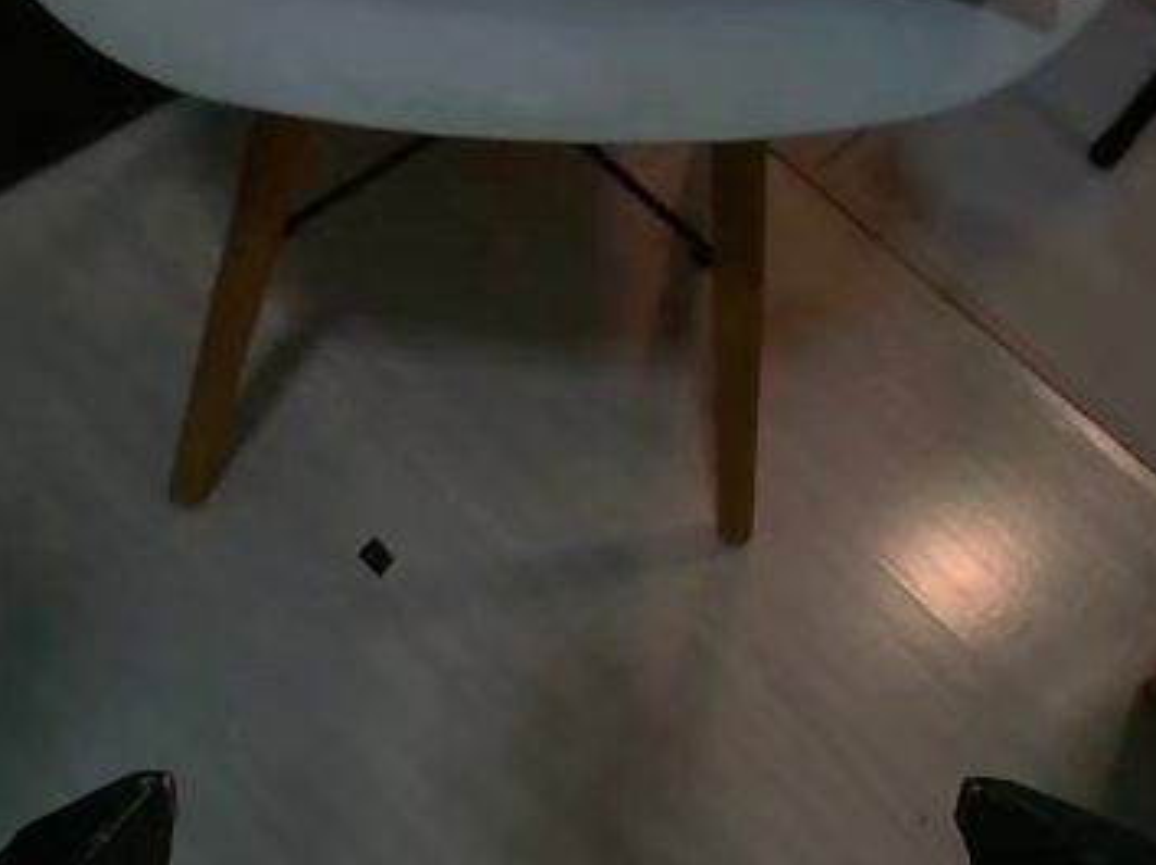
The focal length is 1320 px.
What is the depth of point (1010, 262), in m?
1.016
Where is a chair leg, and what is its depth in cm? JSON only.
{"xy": [223, 357], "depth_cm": 76.0}
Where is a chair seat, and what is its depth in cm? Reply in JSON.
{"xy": [406, 4], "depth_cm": 46.6}
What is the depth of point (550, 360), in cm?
93.8
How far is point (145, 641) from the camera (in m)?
0.849
